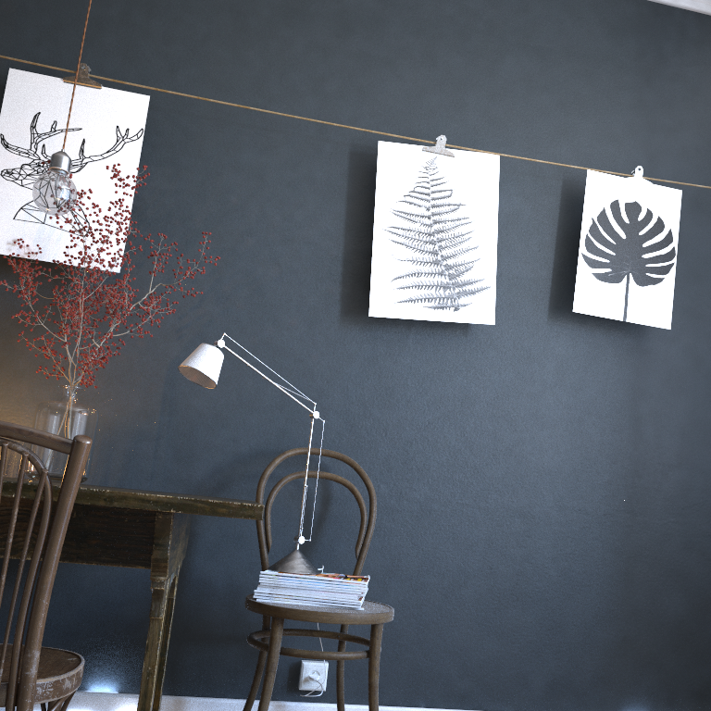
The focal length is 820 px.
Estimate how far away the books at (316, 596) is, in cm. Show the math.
Opposite edges: (254, 593), (364, 593)
Real span ~ 33.0 cm
Span in pixels = 364 - 254 = 110 px
Depth = focal length * real span / span in pixels = 820 * 33.0 / 110 = 246.0 cm
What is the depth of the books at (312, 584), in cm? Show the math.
Opposite edges: (259, 581), (368, 586)
Real span ~ 32.3 cm
Span in pixels = sqrt((368 - 259)**2 + (586 - 581)**2) = 109 px
Depth = focal length * real span / span in pixels = 820 * 32.3 / 109 = 243.0 cm
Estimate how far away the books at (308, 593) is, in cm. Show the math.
Opposite edges: (253, 593), (364, 600)
Real span ~ 33.0 cm
Span in pixels = sqrt((364 - 253)**2 + (600 - 593)**2) = 111 px
Depth = focal length * real span / span in pixels = 820 * 33.0 / 111 = 243.8 cm
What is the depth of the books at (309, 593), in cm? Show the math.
Opposite edges: (254, 593), (364, 594)
Real span ~ 32.8 cm
Span in pixels = sqrt((364 - 254)**2 + (594 - 593)**2) = 110 px
Depth = focal length * real span / span in pixels = 820 * 32.8 / 110 = 244.5 cm
